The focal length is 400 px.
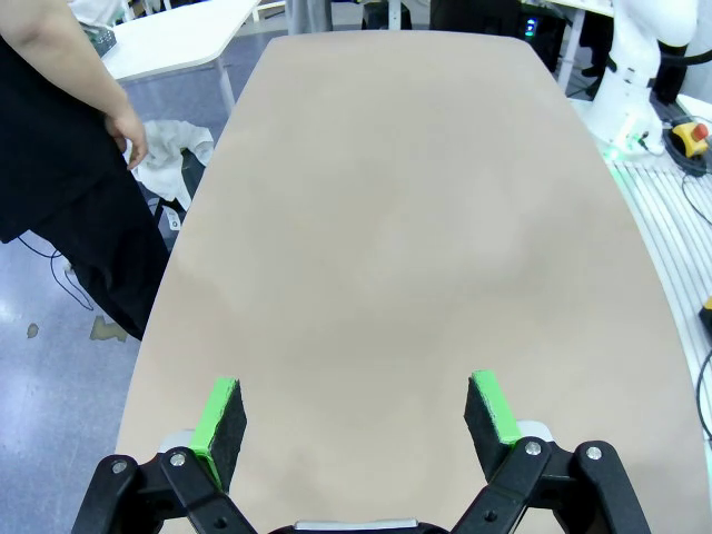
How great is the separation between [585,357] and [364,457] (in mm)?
236

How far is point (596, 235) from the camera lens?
1.438ft

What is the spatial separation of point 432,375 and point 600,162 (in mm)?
430

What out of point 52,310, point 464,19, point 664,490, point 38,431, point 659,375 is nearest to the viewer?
point 664,490

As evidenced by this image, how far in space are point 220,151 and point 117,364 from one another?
1153 millimetres

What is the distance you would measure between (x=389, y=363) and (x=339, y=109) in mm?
424

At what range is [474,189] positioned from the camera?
19.22 inches

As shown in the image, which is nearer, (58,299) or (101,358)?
(101,358)

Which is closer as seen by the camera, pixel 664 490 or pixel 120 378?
pixel 664 490

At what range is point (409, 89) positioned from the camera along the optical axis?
63.6 centimetres

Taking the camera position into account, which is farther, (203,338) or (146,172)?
(146,172)

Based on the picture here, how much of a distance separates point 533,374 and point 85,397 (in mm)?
1536

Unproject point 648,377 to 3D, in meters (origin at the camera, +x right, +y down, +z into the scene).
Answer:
(0.303, 0.107, 0.330)

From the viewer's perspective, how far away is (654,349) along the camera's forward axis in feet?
1.14

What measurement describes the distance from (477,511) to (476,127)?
587 millimetres

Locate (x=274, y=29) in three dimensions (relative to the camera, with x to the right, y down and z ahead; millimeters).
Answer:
(-687, -2082, 2953)

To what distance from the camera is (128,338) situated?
4.523 ft

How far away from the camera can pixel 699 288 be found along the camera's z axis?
21.29 inches

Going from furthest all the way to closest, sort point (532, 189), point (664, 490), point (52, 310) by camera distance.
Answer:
point (52, 310) > point (532, 189) > point (664, 490)

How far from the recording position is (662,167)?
0.72 metres

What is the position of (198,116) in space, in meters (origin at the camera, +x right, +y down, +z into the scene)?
(-0.958, -0.968, 2.219)

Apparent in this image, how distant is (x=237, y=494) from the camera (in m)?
0.30

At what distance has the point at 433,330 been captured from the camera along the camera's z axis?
38.1 centimetres
